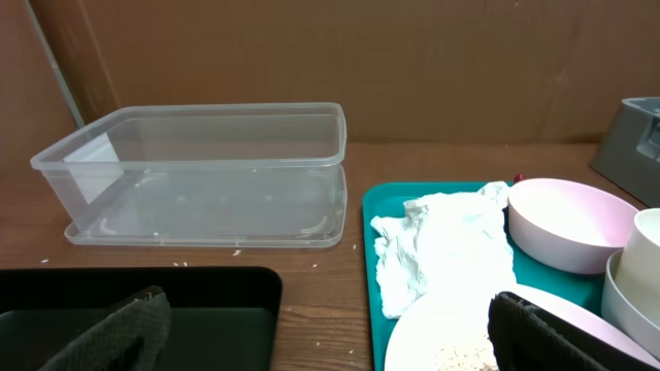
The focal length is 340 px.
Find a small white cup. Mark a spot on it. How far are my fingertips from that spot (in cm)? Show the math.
Where the fingertips would meet: pixel (328, 305), depth: about 9.5 cm
Small white cup: pixel (637, 272), depth: about 24.0 cm
Ahead = object depth - fingertip depth = 24.0 - 9.5 = 14.5 cm
Right of the fingertips: about 22.3 cm
Down from the fingertips: about 2.8 cm
Straight-line distance = sqrt(ahead^2 + right^2 + down^2) = sqrt(14.5^2 + 22.3^2 + 2.8^2) = 26.7 cm
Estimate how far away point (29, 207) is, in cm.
45.0
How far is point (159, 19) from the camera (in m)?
0.548
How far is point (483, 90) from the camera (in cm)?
55.9
